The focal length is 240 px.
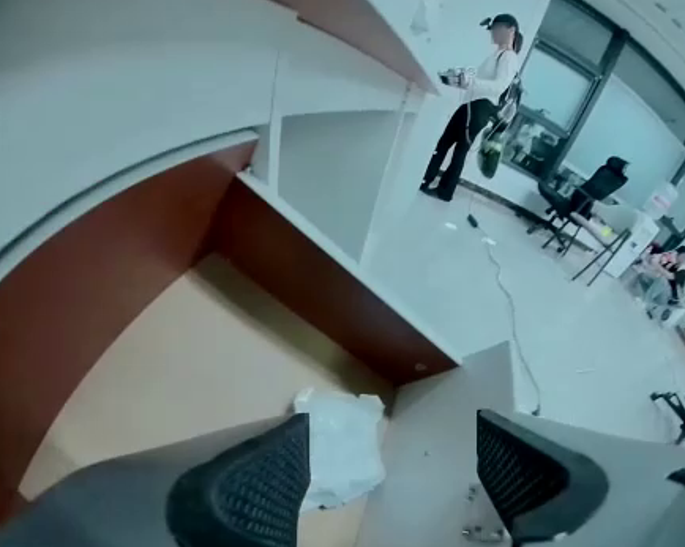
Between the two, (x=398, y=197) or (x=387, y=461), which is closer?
(x=387, y=461)

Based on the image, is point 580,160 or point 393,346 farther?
point 580,160

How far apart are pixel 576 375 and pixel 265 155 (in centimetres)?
154.9

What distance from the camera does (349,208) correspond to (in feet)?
2.599

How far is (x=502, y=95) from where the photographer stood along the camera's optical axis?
1288 millimetres

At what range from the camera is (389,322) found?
0.729 ft

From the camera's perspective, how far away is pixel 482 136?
1.607 meters

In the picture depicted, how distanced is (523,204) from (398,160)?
7.893 feet

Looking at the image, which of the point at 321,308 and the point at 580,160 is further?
the point at 580,160

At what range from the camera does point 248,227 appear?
8.43 inches

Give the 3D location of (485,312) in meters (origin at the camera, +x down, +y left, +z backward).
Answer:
(0.194, -0.723, -1.062)

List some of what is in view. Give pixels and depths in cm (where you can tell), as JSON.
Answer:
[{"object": "drawer floor", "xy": [157, 357]}, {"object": "paper", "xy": [341, 450]}, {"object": "person", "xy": [466, 111], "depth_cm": 147.6}]

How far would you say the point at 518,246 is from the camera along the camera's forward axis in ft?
5.523

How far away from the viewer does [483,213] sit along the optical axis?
201.4 cm

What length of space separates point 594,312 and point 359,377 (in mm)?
2149

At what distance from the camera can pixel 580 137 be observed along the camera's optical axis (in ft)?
5.971

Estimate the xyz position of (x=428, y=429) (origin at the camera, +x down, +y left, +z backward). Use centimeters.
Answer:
(15.7, -8.1, -19.8)

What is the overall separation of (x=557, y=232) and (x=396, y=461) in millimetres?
2662
